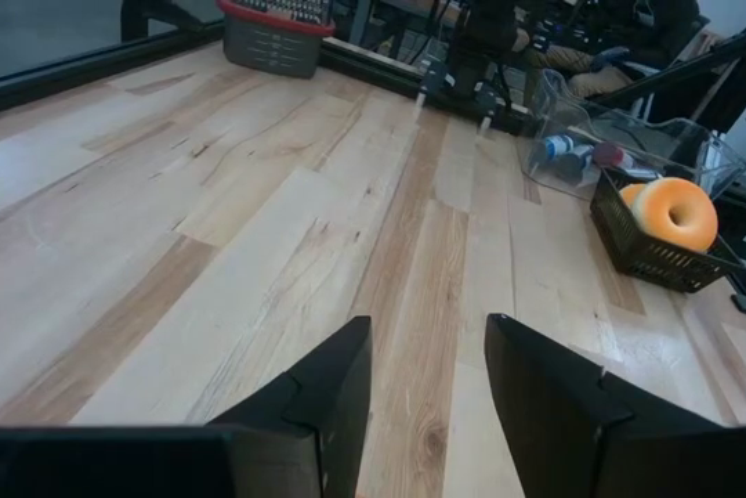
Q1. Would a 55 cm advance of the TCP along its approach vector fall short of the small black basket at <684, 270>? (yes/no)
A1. No

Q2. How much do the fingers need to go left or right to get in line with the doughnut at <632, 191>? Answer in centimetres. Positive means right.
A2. 24

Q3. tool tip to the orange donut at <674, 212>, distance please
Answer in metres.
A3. 0.41

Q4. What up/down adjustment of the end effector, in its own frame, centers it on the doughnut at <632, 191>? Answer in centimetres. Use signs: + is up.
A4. -4

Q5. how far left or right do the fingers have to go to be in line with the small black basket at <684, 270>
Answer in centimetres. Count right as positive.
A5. 27

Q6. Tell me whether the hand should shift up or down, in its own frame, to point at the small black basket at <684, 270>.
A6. down

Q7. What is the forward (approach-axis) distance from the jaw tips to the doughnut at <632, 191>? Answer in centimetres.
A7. 37

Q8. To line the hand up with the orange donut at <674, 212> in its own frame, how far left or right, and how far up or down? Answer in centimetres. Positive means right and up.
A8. [26, -5]

